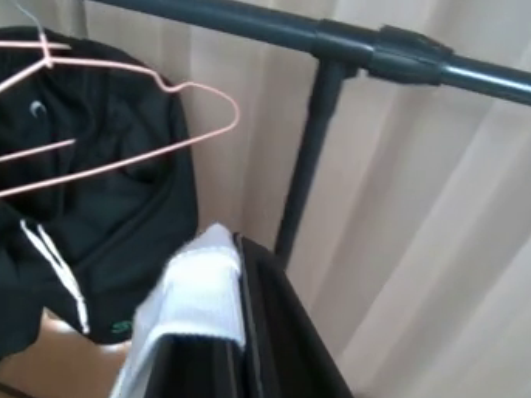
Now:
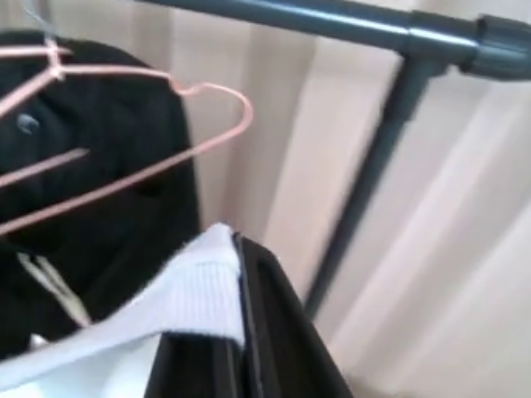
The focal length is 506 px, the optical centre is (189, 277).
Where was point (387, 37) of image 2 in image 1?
[300, 40]
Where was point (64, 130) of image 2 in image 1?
[72, 119]
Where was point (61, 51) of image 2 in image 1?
[59, 46]
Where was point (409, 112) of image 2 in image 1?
[331, 110]
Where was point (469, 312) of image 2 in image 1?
[483, 340]
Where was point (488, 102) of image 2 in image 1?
[495, 124]
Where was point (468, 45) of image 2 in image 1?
[365, 49]
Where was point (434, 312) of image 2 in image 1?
[447, 336]
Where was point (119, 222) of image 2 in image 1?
[115, 204]
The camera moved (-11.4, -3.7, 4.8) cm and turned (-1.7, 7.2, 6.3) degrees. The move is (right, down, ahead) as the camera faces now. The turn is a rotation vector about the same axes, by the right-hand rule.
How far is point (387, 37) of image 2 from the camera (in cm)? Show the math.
Match in image 1: (300, 40)
Lens distortion: small
Without the rotation = (300, 40) rotated by (1.7, -7.2, -6.3) degrees = (209, 18)
Shift in x = 209 - 387 = -178 px
Pixels from centre = 209 - 189 = 20 px
Depth = (focal length * move right - pixels from centre * move ahead) / shift = (506 * (-11.4) - 20 * 4.8) / (-178) = (-5768.4 - 96) / (-178) = -5864.4 / (-178) = 32.9 cm
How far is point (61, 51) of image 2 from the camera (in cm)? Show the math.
Match in image 1: (59, 46)
Lens distortion: small
Without the rotation = (59, 46) rotated by (1.7, -7.2, -6.3) degrees = (-41, 37)
Shift in x = -41 - 61 = -102 px
Pixels from centre = -41 - 189 = -230 px
Depth = (focal length * move right - pixels from centre * move ahead) / shift = (506 * (-11.4) - (-230) * 4.8) / (-102) = (-5768.4 - (-1104)) / (-102) = -4664.4 / (-102) = 45.7 cm
